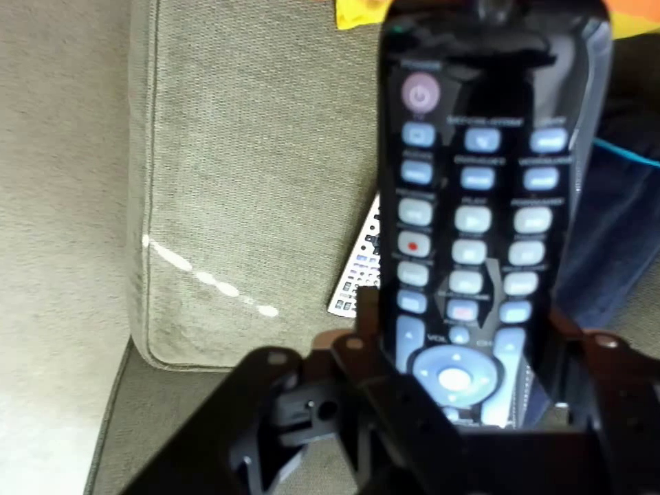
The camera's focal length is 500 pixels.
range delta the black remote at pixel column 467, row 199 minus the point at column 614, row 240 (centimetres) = -34.0
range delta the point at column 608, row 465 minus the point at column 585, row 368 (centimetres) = -3.5
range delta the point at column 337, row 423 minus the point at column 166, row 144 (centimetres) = -38.1
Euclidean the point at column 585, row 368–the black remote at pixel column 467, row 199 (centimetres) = 4.7
